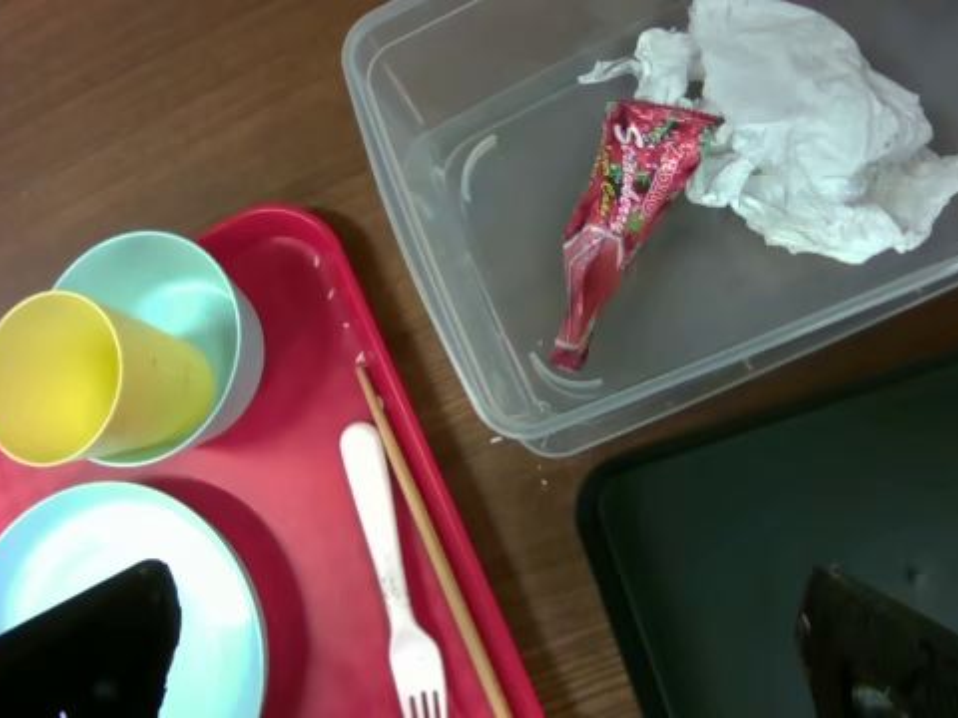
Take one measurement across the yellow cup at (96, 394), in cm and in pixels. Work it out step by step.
Real size ≈ 7.1 cm
Edge pixels: (78, 294), (107, 455)
Size in pixels = √((107 − 78)² + (455 − 294)²) = 164 px
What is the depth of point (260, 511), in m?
0.345
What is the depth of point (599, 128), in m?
0.338
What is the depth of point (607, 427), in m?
0.309
